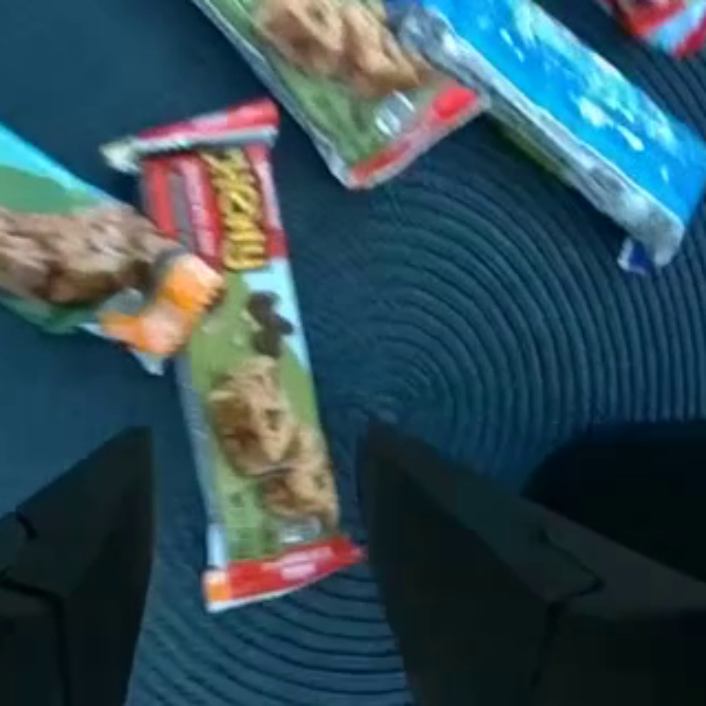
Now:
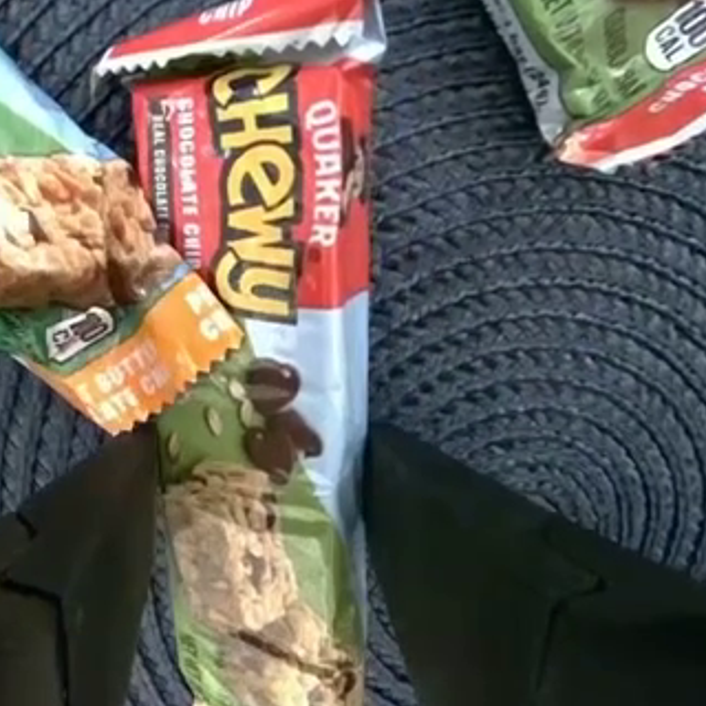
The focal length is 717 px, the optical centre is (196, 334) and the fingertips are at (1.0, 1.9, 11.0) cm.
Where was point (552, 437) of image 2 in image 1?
[386, 354]
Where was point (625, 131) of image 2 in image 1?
[376, 165]
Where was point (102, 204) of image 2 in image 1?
[125, 229]
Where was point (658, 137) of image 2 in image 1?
[393, 166]
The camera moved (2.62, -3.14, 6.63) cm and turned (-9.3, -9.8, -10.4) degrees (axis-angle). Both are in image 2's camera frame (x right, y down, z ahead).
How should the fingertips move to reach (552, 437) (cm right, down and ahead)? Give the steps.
Match in image 1: (386, 354)
Lens distortion: small
Without the rotation = (386, 354) rotated by (9.3, 9.8, 10.4) degrees = (529, 283)
Parallax in y = 283 − 437 = -154 px
Pixels from centre = 283 − 334 = -51 px
Depth = (focal length × move down − pixels from centre × move ahead) / parallax = (717 × (-3.14) − (-51) × 6.63) / (-154) = (-2251.38 − (-338.13)) / (-154) = -1913.25 / (-154) = 12.4 cm
Right of the camera = (x − centre x) × depth / focal length = (552 − 196) × 12.4 / 717 = 6.2 cm
Down from the camera = (y − centre y) × depth / focal length = (437 − 334) × 12.4 / 717 = 1.8 cm
From the fingertips = (right, down, depth) − fingertips = (6.2, 1.8, 12.4) − (1.0, 1.9, 11.0) = (5.2, -0.1, 1.4) cm
If I closed now, would that point be between the fingertips? no
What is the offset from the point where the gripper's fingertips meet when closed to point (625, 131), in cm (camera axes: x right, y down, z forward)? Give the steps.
Match in image 1: (376, 165)
Lens distortion: small
Without the rotation = (376, 165) rotated by (9.3, 9.8, 10.4) degrees = (570, 73)
Parallax in y = 73 − 131 = -58 px
Pixels from centre = 73 − 334 = -261 px
Depth = (focal length × move down − pixels from centre × move ahead) / parallax = (717 × (-3.14) − (-261) × 6.63) / (-58) = (-2251.38 − (-1730.43)) / (-58) = -520.95 / (-58) = 9.0 cm
Right of the camera = (x − centre x) × depth / focal length = (625 − 196) × 9.0 / 717 = 5.4 cm
Down from the camera = (y − centre y) × depth / focal length = (131 − 334) × 9.0 / 717 = -2.5 cm
From the fingertips = (right, down, depth) − fingertips = (5.4, -2.5, 9.0) − (1.0, 1.9, 11.0) = (4.4, -4.4, -2.0) cm
If I closed now, would that point be between the fingertips? no
